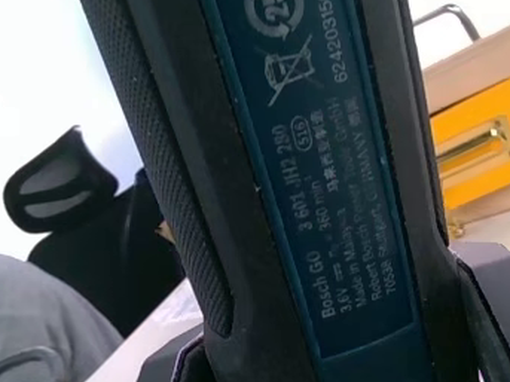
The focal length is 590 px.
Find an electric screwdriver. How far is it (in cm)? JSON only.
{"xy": [256, 37], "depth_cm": 5.6}
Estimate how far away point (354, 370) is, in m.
0.069
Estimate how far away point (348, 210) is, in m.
0.062
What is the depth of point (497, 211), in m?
0.406
